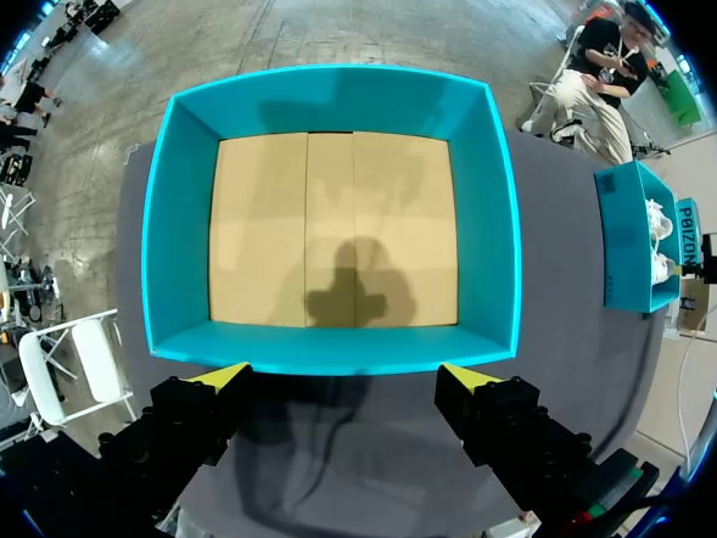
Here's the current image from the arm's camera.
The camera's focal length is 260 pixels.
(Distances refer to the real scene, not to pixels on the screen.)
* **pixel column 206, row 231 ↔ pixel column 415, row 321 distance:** 32.2 centimetres.
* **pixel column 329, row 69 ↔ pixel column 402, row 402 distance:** 43.7 centimetres.
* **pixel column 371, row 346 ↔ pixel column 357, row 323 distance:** 8.0 centimetres.
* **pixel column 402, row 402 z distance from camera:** 34.6 centimetres.
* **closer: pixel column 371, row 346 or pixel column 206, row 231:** Pixel column 371, row 346.
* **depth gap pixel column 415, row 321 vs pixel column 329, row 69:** 14.0 centimetres.
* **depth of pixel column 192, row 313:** 28.2 centimetres.
